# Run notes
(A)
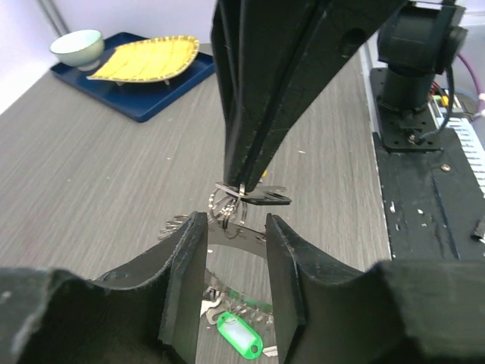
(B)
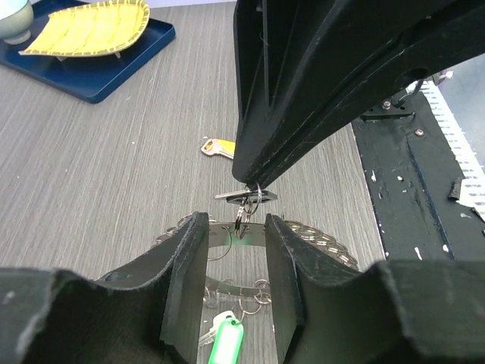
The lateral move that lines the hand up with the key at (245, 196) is 0.2 inches to the right.
